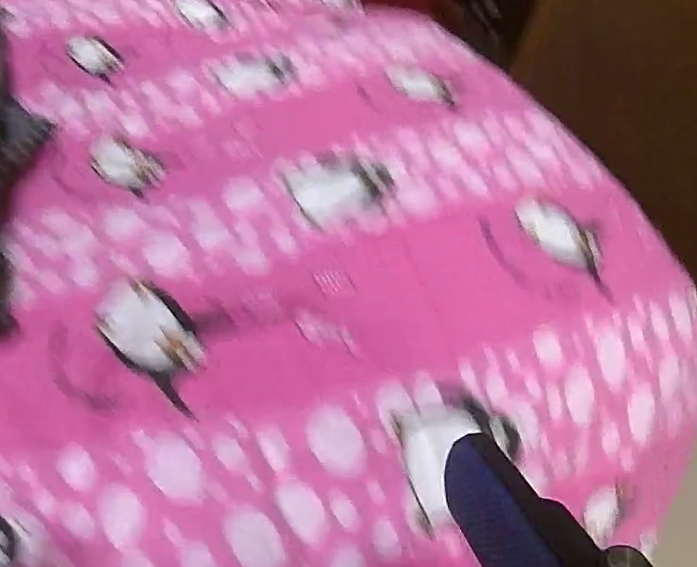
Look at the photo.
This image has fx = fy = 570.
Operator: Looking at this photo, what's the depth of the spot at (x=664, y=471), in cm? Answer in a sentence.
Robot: In this image, the depth of the spot at (x=664, y=471) is roughly 21.8 cm.
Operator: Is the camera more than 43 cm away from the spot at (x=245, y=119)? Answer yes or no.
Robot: no
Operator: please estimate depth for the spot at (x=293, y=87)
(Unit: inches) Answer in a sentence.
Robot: The distance between the lens and the spot at (x=293, y=87) is 13.5 in.
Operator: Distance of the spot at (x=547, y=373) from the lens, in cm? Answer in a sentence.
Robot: The spot at (x=547, y=373) has a depth from the camera of 21.9 cm.
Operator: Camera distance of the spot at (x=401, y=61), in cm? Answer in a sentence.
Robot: The camera is separated from the spot at (x=401, y=61) by 36.5 cm.
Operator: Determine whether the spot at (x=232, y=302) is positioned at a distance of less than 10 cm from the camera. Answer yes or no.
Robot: no
